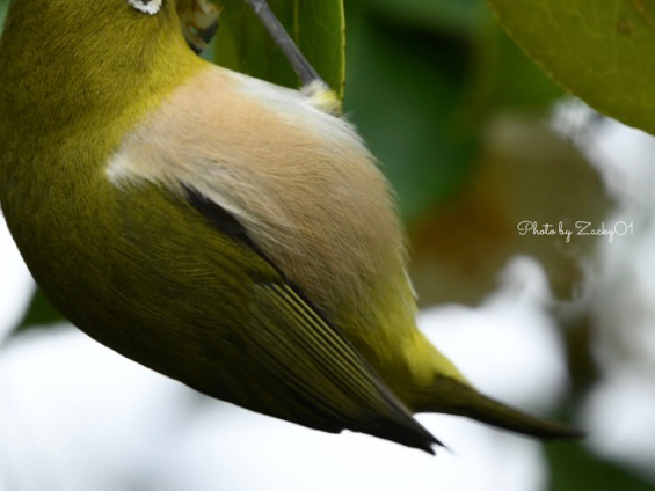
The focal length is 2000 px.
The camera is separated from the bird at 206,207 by 30.9 centimetres.
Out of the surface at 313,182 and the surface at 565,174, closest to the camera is the surface at 313,182.
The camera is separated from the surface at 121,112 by 30.9 centimetres.
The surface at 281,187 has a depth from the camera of 31.8 centimetres.
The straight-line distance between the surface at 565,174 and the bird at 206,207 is 13.0 centimetres.
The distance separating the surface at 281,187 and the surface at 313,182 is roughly 0.6 centimetres.
